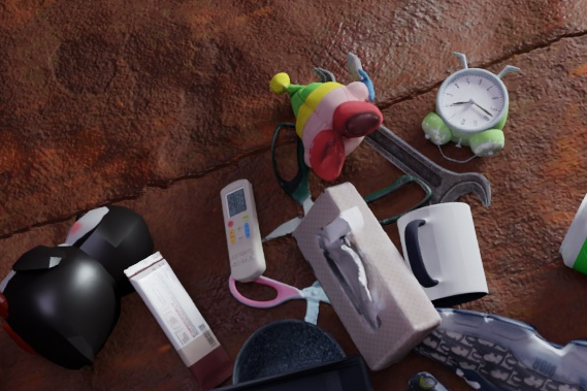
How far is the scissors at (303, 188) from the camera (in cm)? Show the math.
Opposite edges: (278, 185), (428, 186)
Physical span across the line of sight ≈ 17.0 cm
Apparent span = √((428 − 278)² + (186 − 185)²) = 150 px
Focal length ≈ 950 px
Depth = focal length × physical span / apparent span = 950 × 17.0 / 150 = 107.7 cm
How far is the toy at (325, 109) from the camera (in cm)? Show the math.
Opposite edges: (279, 72), (333, 181)
Physical span across the line of sight ≈ 13.6 cm
Apparent span = √((333 − 279)² + (181 − 72)²) = 122 px
Depth = focal length × physical span / apparent span = 950 × 13.6 / 122 = 105.9 cm
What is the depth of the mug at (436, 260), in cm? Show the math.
Opposite edges: (430, 204), (453, 305)
Physical span across the line of sight ≈ 10.9 cm
Apparent span = √((453 − 430)² + (305 − 204)²) = 104 px
Depth = focal length × physical span / apparent span = 950 × 10.9 / 104 = 99.6 cm
